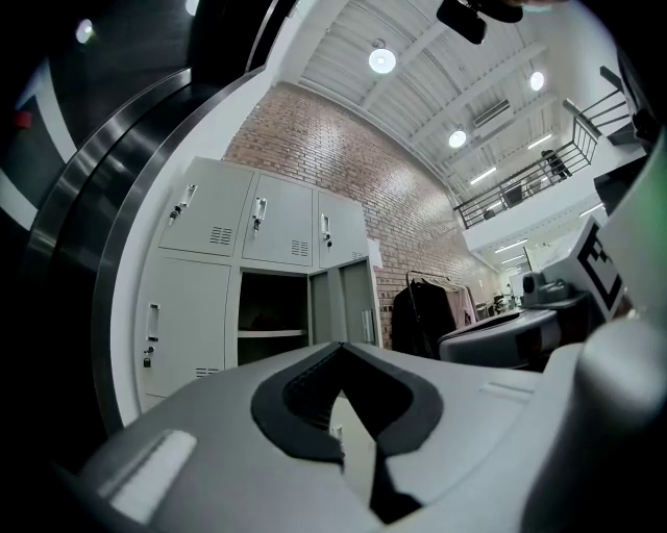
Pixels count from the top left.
Query: From this vantage point, how far off is the point at (216, 188)? Roughly is fine. Say it as you would aloud.
Result: forty-nine centimetres
Query: What depth would a depth sensor at the camera report for the point at (240, 235)? Roughly is fine. Say it as you would aloud.
Result: fifty centimetres
Query: Which would the camera see as farther away: the point at (449, 177) or the point at (288, 263)?
Result: the point at (449, 177)
Query: Measure how far the point at (368, 161) and the point at (265, 258) are from each other. Roughly is fine. Say it as you would aloud.
Result: two hundred twenty-six centimetres
Query: How far back is the point at (334, 221) relative to the point at (265, 258), as seen by the camera? Roughly is fine. Say it as you would aloud.
Result: twenty-two centimetres
Query: What depth does the camera see the point at (368, 161) at? Roughly is fine. Say it as you would aloud.
Result: two hundred four centimetres
